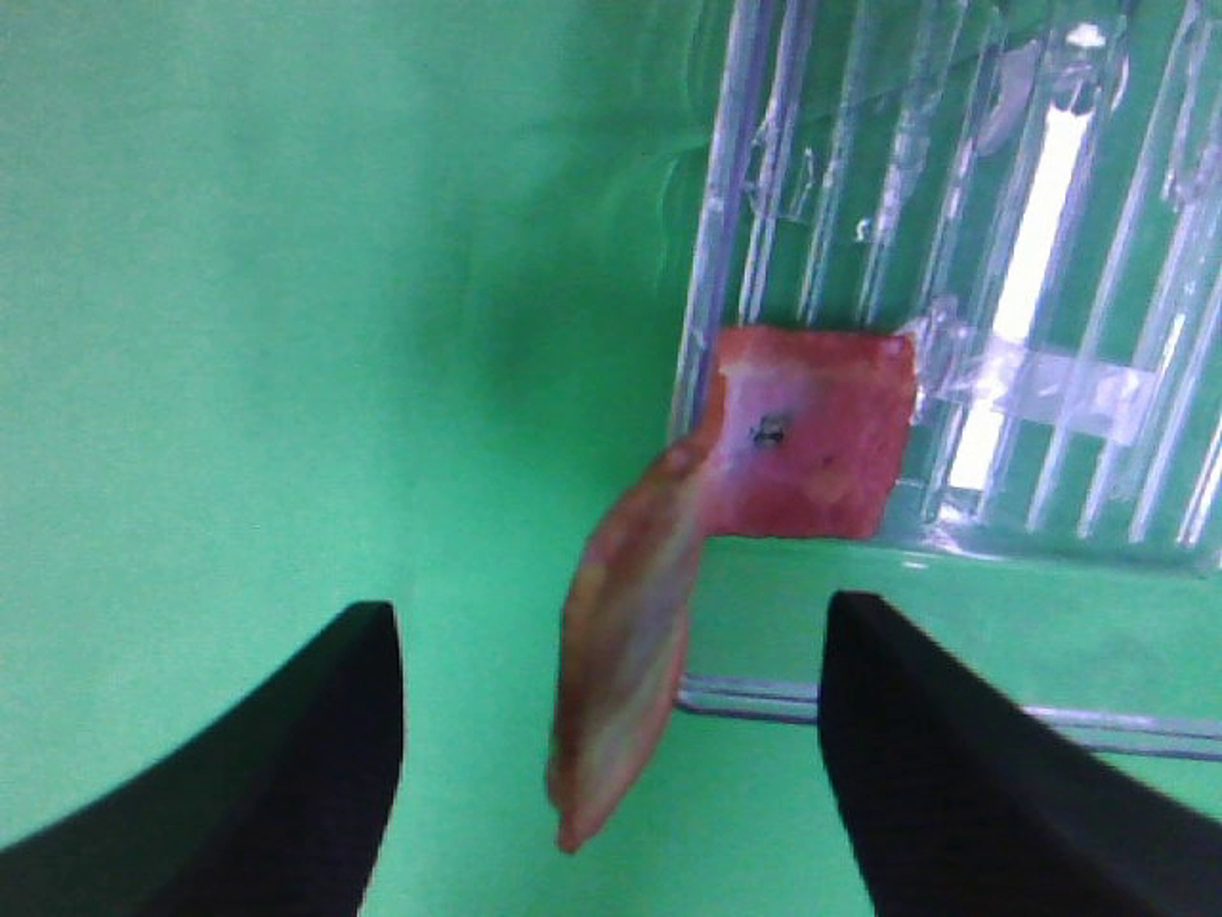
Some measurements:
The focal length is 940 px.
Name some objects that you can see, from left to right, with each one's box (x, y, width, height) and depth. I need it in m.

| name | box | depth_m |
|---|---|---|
| clear plastic tray | [670, 0, 552, 571] | 0.173 |
| red block | [706, 327, 210, 212] | 0.182 |

